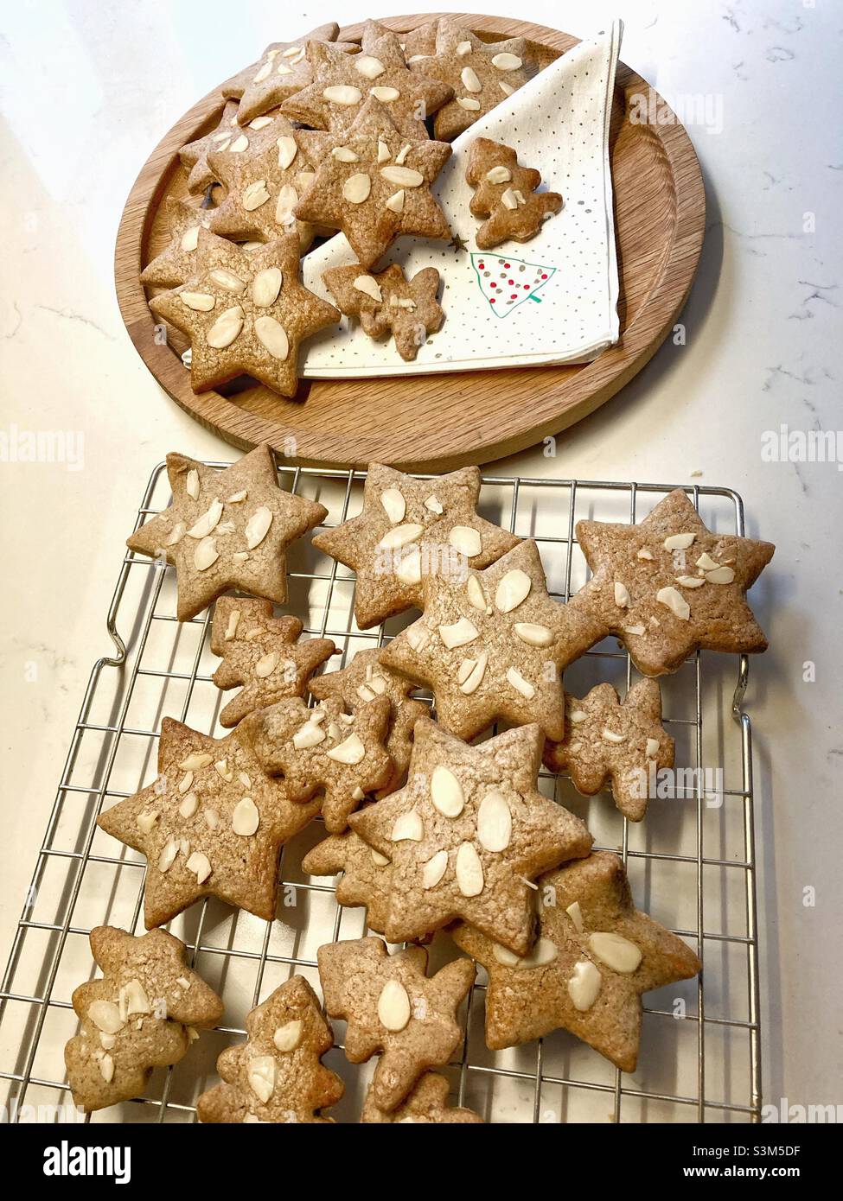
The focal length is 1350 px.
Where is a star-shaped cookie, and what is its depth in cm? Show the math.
Pixel: (581, 964)
Edge pixels: (487, 1027), (648, 919)
Apparent size = √((648 − 487)² + (1027 − 919)²) = 194 px
Real size ≈ 7.1 cm
Distance = focal length × real size / apparent size = 1350 × 7.1 / 194 = 49.4 cm
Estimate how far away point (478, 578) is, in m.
0.551
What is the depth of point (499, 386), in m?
0.646
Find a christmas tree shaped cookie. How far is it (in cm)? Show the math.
Pixel: (135, 1015)
Edge pixels: (86, 1111), (171, 936)
Apparent size = √((171 − 86)² + (1111 − 936)²) = 195 px
Real size ≈ 7.4 cm
Distance = focal length × real size / apparent size = 1350 × 7.4 / 195 = 51.2 cm
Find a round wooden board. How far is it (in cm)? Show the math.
Pixel: (451, 397)
Edge pixels: (162, 384), (701, 239)
Apparent size = √((701 − 162)² + (384 − 239)²) = 558 px
Real size ≈ 26.8 cm
Distance = focal length × real size / apparent size = 1350 × 26.8 / 558 = 64.8 cm
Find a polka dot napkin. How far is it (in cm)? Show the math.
Pixel: (514, 274)
Edge pixels: (403, 375), (619, 24)
Apparent size = √((619 − 403)² + (375 − 24)²) = 412 px
Real size ≈ 20.0 cm
Distance = focal length × real size / apparent size = 1350 × 20.0 / 412 = 65.5 cm
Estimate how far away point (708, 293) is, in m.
0.683
